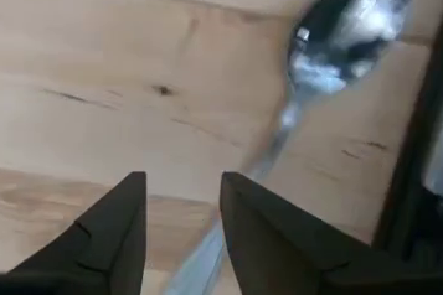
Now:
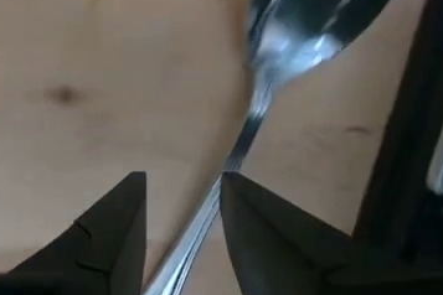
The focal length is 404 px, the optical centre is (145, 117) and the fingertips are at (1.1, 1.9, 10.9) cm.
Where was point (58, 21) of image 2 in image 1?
[164, 45]
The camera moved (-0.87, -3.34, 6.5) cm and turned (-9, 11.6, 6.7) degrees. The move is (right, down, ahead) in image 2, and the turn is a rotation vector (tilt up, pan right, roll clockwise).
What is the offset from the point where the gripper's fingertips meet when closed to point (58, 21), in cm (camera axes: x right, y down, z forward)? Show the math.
In image 1: (164, 45)
Lens distortion: small
With the camera's turn undone = (164, 45) rotated by (9, -11.6, -6.7) degrees = (68, -21)
Disparity in y = -21 - 21 = -42 px
Pixels from centre = -21 - 117 = -138 px
Depth = (focal length * move down - pixels from centre * move ahead) / disparity = (404 * (-3.34) - (-138) * 6.5) / (-42) = (-1349.36 - (-897)) / (-42) = -452.36 / (-42) = 10.8 cm
Right of the camera = (x - centre x) * depth / focal length = (58 - 145) * 10.8 / 404 = -2.3 cm
Down from the camera = (y - centre y) * depth / focal length = (21 - 117) * 10.8 / 404 = -2.6 cm
Offset = (right, down, depth) - fingertips = (-2.3, -2.6, 10.8) - (1.1, 1.9, 10.9) = (-3.4, -4.5, -0.1) cm
Between the fingers? no
